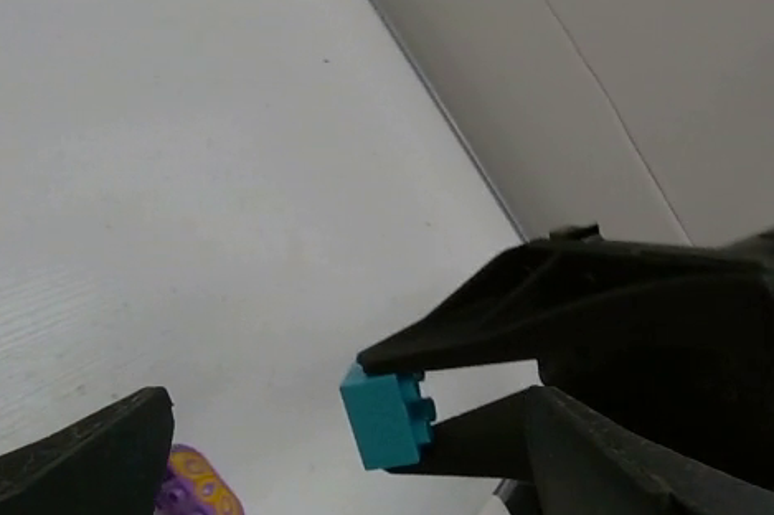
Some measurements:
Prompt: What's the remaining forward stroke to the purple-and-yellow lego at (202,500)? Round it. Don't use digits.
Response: Two inches.

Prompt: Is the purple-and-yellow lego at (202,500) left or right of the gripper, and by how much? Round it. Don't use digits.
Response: Left three inches.

